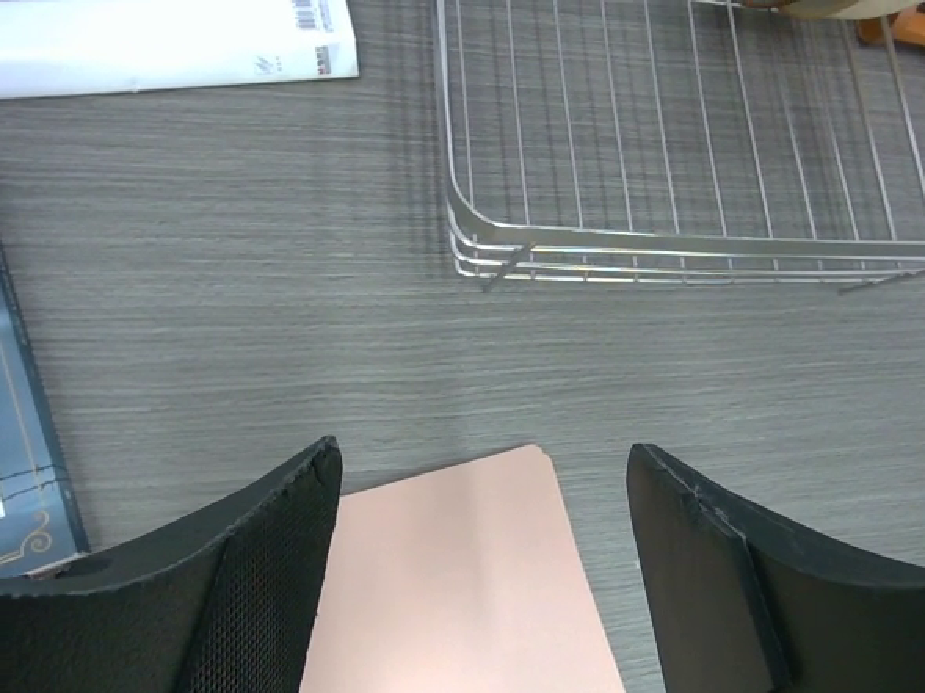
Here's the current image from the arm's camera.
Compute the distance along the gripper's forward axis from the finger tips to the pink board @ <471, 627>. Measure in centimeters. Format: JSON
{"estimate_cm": 1.5}
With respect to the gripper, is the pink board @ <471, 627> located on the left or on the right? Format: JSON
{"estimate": "left"}
